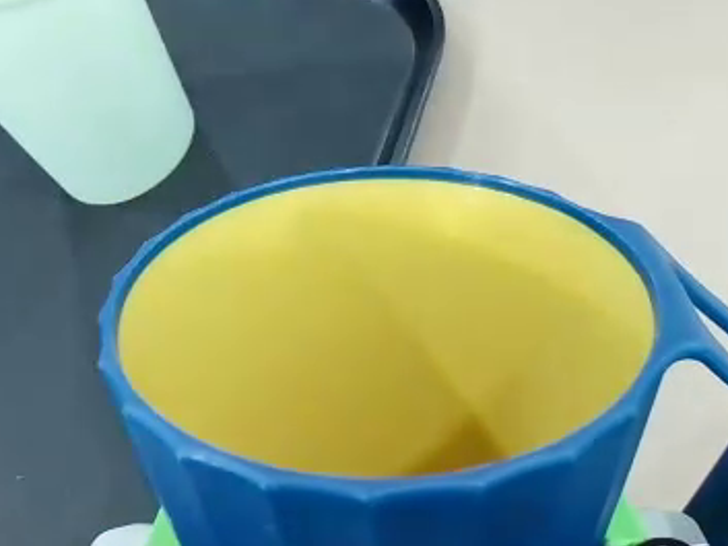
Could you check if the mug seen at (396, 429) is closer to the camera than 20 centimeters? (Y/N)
Y.

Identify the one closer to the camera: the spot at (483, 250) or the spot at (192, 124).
The spot at (483, 250).

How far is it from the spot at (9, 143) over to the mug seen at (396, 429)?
27.3 centimeters.

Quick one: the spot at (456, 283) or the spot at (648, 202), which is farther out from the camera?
The spot at (648, 202).

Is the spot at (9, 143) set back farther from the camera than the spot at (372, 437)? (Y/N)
Y.

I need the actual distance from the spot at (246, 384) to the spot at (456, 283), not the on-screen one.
4.0 centimeters.

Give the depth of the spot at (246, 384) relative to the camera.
12.6 centimeters.

